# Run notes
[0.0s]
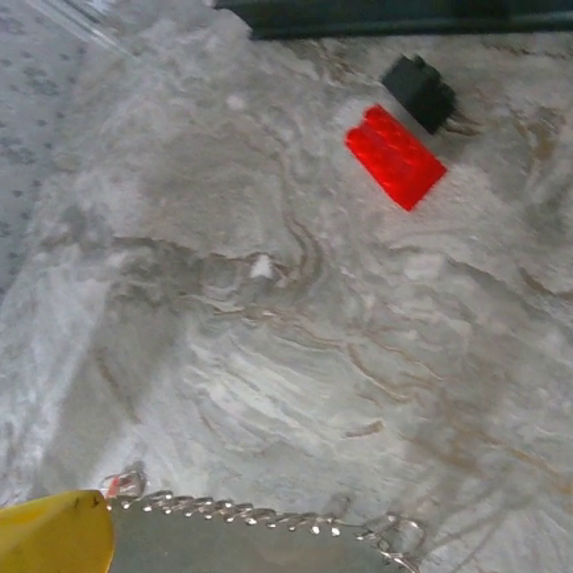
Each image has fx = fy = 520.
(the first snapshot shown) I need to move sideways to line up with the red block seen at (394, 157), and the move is 2 cm right.
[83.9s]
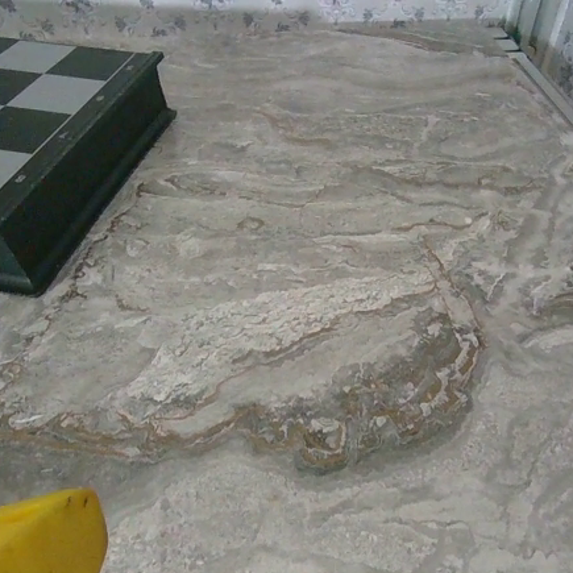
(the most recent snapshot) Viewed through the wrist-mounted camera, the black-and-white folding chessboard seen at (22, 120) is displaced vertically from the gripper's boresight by 5 cm up.
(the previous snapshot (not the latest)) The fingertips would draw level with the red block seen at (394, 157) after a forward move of 22 cm.
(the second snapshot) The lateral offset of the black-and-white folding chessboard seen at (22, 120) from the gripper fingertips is 18 cm left.
